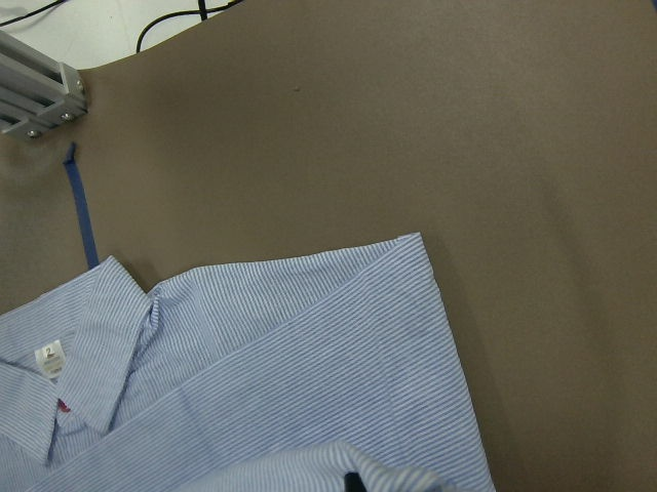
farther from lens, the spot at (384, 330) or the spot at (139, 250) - The spot at (139, 250)
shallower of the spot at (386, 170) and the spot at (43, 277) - The spot at (386, 170)
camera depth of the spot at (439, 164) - 290 millimetres
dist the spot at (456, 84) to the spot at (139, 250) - 244 millimetres
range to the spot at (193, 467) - 311 millimetres
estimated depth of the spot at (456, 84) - 292 millimetres
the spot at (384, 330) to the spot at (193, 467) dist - 157 millimetres
